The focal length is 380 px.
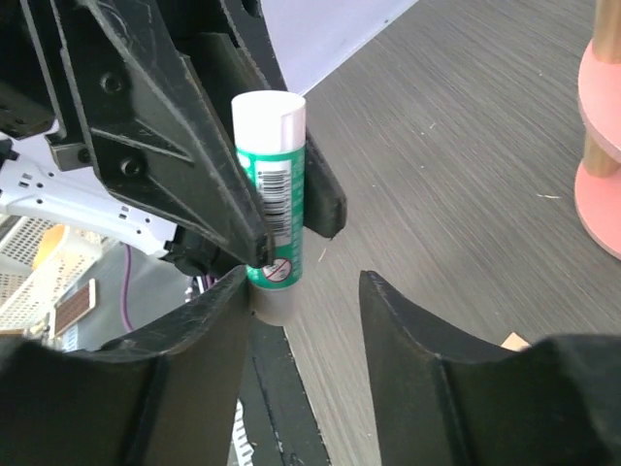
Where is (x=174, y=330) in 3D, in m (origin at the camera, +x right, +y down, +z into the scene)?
(-0.031, 0.022, 0.085)

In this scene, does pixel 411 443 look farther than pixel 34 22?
No

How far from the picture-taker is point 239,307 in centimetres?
12.3

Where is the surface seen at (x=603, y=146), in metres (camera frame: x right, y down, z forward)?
(0.192, -0.057, 0.248)

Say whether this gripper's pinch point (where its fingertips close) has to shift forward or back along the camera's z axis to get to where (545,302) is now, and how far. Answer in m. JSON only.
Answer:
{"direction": "forward", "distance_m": 0.240}

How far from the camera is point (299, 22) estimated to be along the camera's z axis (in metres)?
0.665

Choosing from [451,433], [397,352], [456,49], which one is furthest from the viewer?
[456,49]

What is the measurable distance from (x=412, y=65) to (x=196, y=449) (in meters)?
0.635

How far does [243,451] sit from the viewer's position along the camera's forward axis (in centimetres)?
49.7

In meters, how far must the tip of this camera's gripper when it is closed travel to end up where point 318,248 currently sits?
0.414

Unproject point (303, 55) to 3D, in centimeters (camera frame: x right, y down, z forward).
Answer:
(-1.7, -33.3, 71.3)

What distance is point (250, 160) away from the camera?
0.104 metres

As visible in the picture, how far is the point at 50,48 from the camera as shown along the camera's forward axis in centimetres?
12.4

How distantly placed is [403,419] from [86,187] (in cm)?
48.8

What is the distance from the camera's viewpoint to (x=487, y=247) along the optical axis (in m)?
0.440

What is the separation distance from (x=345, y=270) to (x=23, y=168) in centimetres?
40.1

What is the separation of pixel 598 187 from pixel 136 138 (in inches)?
16.92

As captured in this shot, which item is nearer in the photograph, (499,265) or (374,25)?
(499,265)

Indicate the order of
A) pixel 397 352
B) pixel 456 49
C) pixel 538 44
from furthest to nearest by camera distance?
pixel 456 49
pixel 538 44
pixel 397 352

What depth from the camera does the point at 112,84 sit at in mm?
125

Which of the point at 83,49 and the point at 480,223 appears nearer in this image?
the point at 83,49

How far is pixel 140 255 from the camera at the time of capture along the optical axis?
2.584 feet

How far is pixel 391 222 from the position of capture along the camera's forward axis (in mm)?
517

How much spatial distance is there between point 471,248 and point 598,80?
0.228 m

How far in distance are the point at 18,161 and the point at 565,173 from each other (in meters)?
0.610

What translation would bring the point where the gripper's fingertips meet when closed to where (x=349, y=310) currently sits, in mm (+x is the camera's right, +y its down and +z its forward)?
(52, 84, 351)

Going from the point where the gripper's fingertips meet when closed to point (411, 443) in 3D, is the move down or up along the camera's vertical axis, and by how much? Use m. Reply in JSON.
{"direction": "down", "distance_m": 0.026}
